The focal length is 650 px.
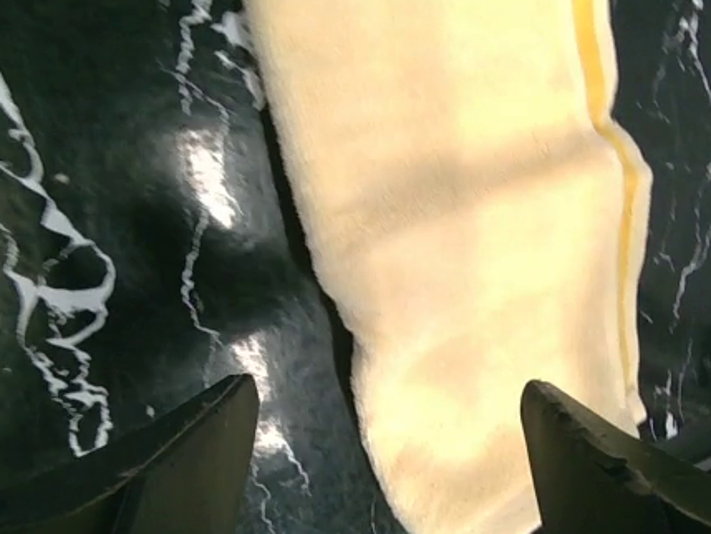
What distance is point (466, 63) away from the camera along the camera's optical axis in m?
0.220

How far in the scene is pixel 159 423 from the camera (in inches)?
4.41

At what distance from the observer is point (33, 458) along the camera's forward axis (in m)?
0.188

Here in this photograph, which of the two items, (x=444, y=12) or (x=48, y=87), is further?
(x=444, y=12)

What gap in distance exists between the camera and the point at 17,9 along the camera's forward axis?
171 mm

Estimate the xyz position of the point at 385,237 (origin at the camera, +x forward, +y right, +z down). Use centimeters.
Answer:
(20.5, 1.0, -0.9)

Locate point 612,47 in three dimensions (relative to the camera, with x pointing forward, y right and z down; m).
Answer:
(0.239, 0.095, -0.081)

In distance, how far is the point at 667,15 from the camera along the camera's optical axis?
0.831ft

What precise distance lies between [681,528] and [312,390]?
6.33 inches

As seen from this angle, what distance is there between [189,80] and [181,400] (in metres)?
0.095

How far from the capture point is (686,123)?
267 millimetres

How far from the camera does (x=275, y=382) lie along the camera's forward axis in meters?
0.214

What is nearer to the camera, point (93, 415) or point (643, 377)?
point (93, 415)

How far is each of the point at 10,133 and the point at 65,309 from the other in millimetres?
48

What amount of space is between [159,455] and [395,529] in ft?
0.562

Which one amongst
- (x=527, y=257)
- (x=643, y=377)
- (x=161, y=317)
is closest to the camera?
(x=161, y=317)

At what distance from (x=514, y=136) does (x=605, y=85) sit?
4.2 centimetres

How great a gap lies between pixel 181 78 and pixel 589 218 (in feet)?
0.503

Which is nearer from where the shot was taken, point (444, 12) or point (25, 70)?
point (25, 70)

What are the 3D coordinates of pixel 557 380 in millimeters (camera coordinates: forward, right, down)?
(254, 82, 46)

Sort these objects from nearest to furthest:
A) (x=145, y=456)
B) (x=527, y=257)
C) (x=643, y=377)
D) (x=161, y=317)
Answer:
(x=145, y=456)
(x=161, y=317)
(x=527, y=257)
(x=643, y=377)

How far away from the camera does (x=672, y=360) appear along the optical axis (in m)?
0.289

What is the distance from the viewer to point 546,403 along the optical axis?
0.423 feet
